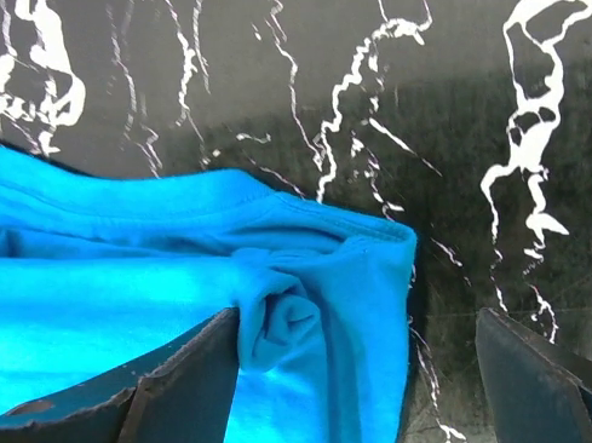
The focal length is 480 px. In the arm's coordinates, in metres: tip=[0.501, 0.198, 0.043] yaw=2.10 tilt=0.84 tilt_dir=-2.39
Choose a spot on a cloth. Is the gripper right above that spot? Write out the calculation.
Cloth: at (93, 271)
Spot straight below the gripper: (362, 317)
Gap right in the image ≈ -0.087 m
Gap up in the image ≈ 0.015 m
Image right, in the arm's axes = (cos(yaw), sin(yaw)) = (cos(2.10), sin(2.10)) = (-0.505, 0.863)
Image up, in the arm's axes = (-sin(yaw), cos(yaw)) = (-0.863, -0.505)
Move = gap right · image right + gap up · image up = -0.087 · (-0.505, 0.863) + 0.015 · (-0.863, -0.505) = (0.031, -0.083) m
New position = tip + move = (0.501, 0.198) + (0.031, -0.083) = (0.532, 0.115) m
Distance to move = √(0.031² + (-0.083)²) = 0.089 m
Lined up (within 0.02 m)? 0.089 ≥ 0.02, so no
